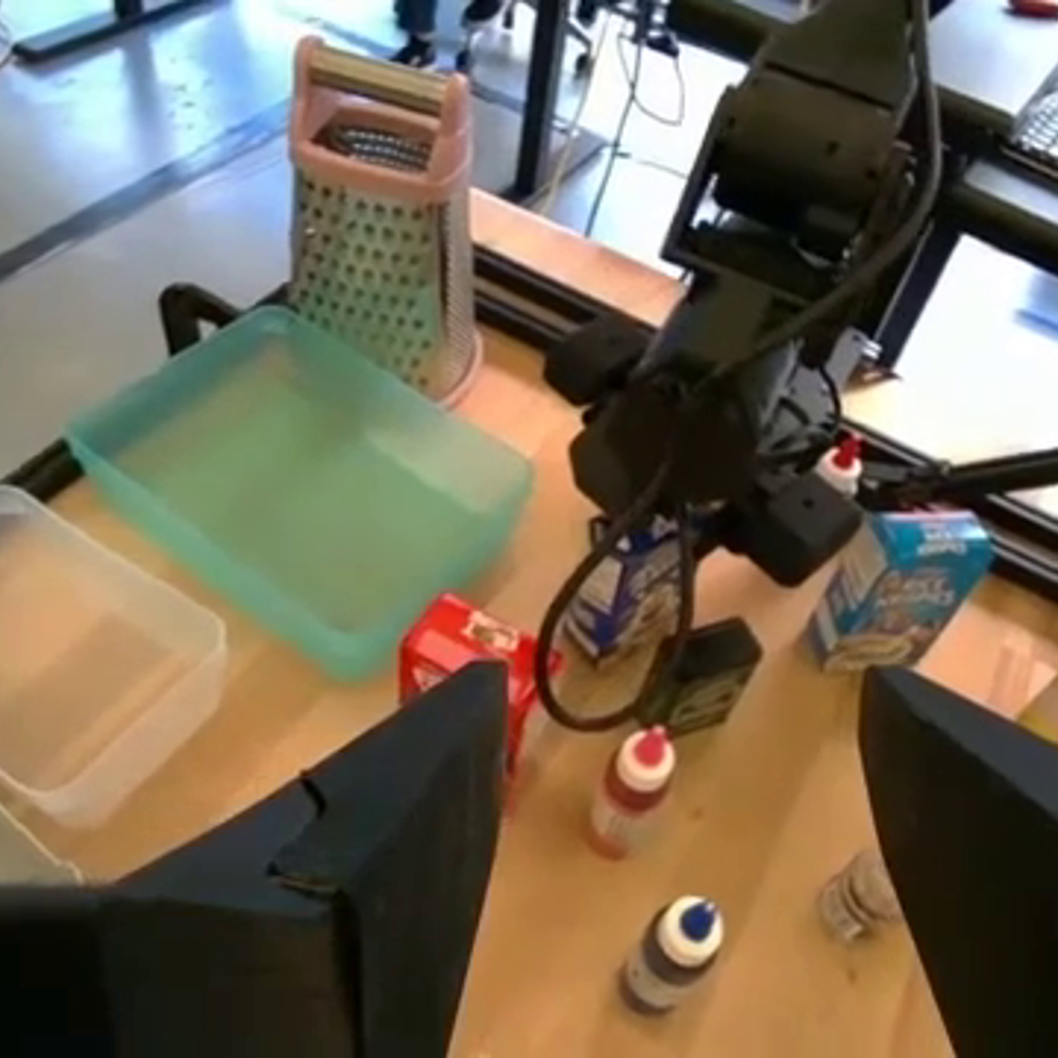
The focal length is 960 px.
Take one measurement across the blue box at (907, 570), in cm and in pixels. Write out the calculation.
True span ~ 13.7 cm
Endpoints: (832, 671), (952, 511)
Span in pixels = sqrt((952 - 832)**2 + (671 - 511)**2) = 200 px
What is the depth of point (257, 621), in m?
0.60
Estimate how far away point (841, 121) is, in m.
0.36
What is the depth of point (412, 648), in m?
0.47
